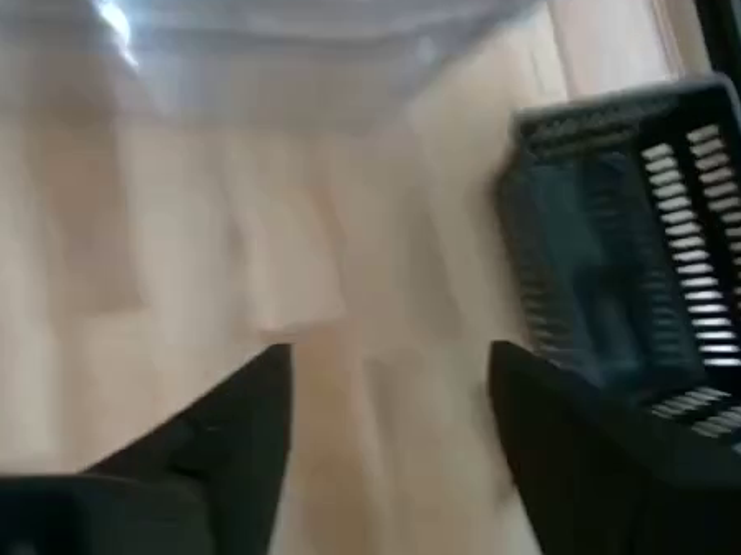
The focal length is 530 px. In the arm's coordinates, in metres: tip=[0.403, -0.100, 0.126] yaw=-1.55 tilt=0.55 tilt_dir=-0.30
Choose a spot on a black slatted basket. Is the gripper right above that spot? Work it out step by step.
Black slatted basket: pixel (659, 312)
Going straight down, the gripper lands at: (312, 360)
Error right in the picture ≈ 0.178 m
Error up in the picture ≈ 0.023 m
Picture right, in the arm's axes = (cos(yaw), sin(yaw)) = (cos(-1.55), sin(-1.55)) = (0.021, -1.000)
Picture up, in the arm's axes = (-sin(yaw), cos(yaw)) = (1.000, 0.021)
Move = error right × picture right + error up × picture up = 0.178 × (0.021, -1.000) + 0.023 × (1.000, 0.021) = (0.027, -0.178) m
Target = tip + move = (0.403, -0.100) + (0.027, -0.178) = (0.430, -0.278) m
Length of the move = √(0.027² + (-0.178)²) = 0.180 m
Lined up (within 0.02 m)? 0.180 ≥ 0.02, so no
